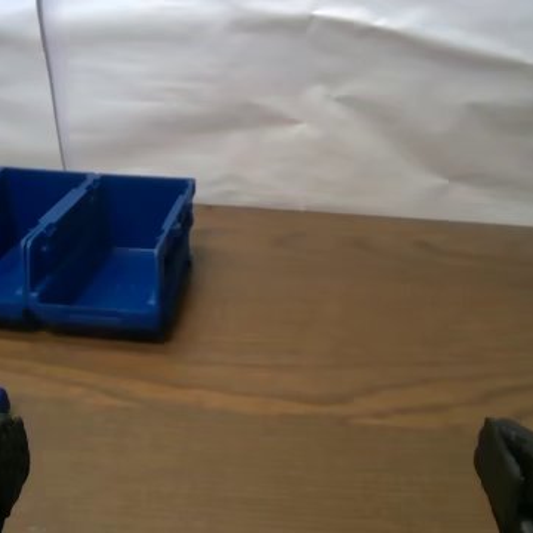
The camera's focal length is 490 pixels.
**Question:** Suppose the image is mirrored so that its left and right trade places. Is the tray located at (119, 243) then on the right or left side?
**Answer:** right

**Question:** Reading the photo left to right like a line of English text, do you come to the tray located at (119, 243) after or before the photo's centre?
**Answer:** before

